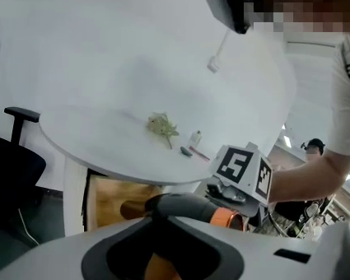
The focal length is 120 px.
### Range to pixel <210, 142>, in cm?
Around 111.9 cm

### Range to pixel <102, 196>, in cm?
Around 33.1 cm

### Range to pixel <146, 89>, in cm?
Around 70.2 cm

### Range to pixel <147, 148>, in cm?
Around 33.1 cm

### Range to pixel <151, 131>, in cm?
Around 56.1 cm

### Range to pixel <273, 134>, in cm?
Around 175.9 cm

